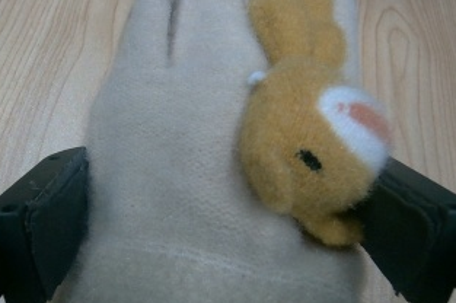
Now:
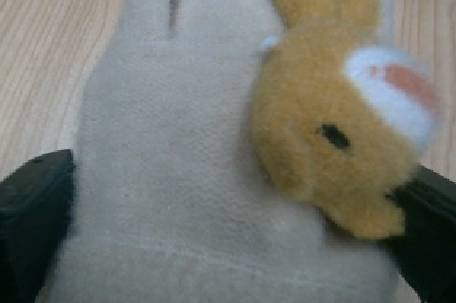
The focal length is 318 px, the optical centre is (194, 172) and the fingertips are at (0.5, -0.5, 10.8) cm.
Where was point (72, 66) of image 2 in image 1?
[52, 85]
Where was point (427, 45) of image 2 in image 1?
[370, 66]
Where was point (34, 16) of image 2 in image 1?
[16, 39]
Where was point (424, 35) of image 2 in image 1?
[367, 58]
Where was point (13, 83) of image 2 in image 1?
out of view
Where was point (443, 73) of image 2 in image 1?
[384, 90]
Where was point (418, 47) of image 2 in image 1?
[363, 68]
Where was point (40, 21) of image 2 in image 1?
[21, 42]
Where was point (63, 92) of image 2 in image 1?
[44, 109]
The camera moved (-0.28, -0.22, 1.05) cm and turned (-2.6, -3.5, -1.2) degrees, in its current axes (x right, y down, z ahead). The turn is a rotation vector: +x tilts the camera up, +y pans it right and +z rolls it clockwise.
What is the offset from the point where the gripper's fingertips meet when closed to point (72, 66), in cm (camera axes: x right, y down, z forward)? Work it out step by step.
Same point in image 1: (52, 85)
Lens distortion: small
With the camera's turn undone = (52, 85) rotated by (2.6, 3.5, 1.2) degrees = (75, 69)
Parallax in x = 75 - 72 = 3 px, too small to triangulate
Estimated depth: about 11.9 cm
Right of the camera = (x - centre x) * depth / focal length = (72 - 194) * 11.9 / 318 = -4.6 cm
Down from the camera = (y - centre y) * depth / focal length = (66 - 172) * 11.9 / 318 = -4.0 cm
From the fingertips = (right, down, depth) - fingertips = (-4.6, -4.0, 11.9) - (0.5, -0.5, 10.8) = (-5.1, -3.5, 1.1) cm
Between the fingers? no
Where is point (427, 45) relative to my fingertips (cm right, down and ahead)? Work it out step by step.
Same point in image 1: (370, 66)
Lens distortion: small
With the camera's turn undone = (370, 66) rotated by (2.6, 3.5, 1.2) degrees = (402, 50)
Parallax in x = 402 - 427 = -25 px
Pixels from centre = 402 - 194 = 208 px
Depth = (focal length * move right - pixels from centre * move ahead) / parallax = (318 * (-0.28) - 208 * 1.05) / (-25) = (-89.04 - 218.4) / (-25) = -307.44 / (-25) = 12.3 cm
Right of the camera: about 9.2 cm
Down from the camera: about -5.0 cm
From the fingertips = (right, down, depth) - fingertips = (9.2, -5.0, 12.3) - (0.5, -0.5, 10.8) = (8.7, -4.5, 1.5) cm
Between the fingers? no
